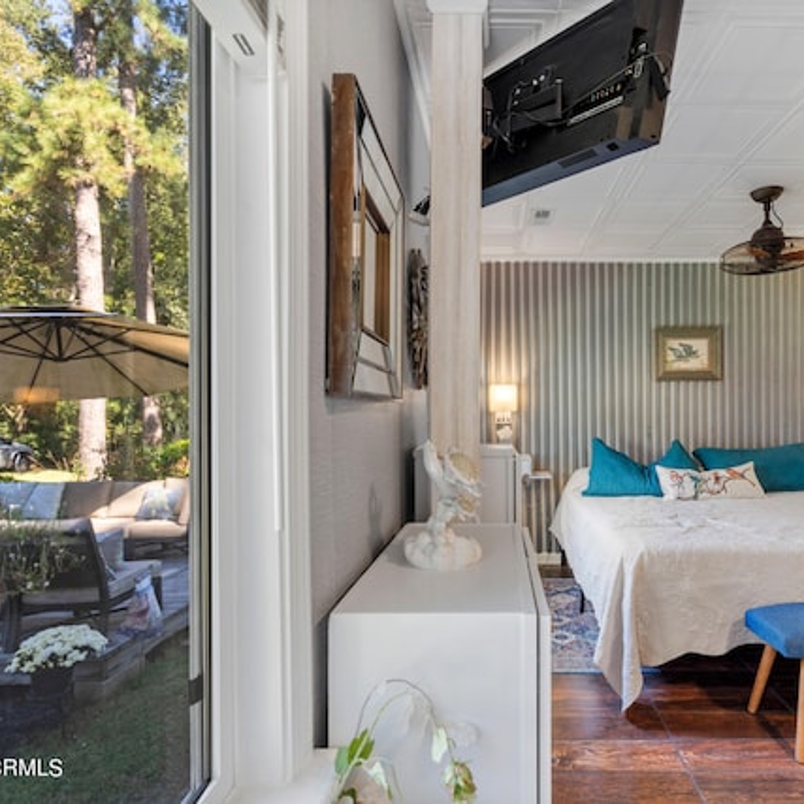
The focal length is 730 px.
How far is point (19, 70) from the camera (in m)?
0.976
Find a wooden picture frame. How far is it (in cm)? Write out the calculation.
Location: (364, 255)
Opposite edges: (353, 74), (368, 394)
Span in the image = sqrt((368 - 353)^2 + (394 - 74)^2) = 320 px
Actual span ≈ 75.1 cm
Distance from the camera = focal length * actual span / span in the image = 730 * 75.1 / 320 = 171.3 cm
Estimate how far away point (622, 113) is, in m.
1.974
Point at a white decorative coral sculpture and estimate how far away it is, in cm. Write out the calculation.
Location: (447, 513)
Opposite edges: (441, 569), (452, 447)
Span in the image = sqrt((452 - 441)^2 + (569 - 447)^2) = 122 px
Actual span ≈ 30.7 cm
Distance from the camera = focal length * actual span / span in the image = 730 * 30.7 / 122 = 183.7 cm
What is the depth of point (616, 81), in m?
2.016
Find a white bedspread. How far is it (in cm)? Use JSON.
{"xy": [744, 567], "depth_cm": 300.3}
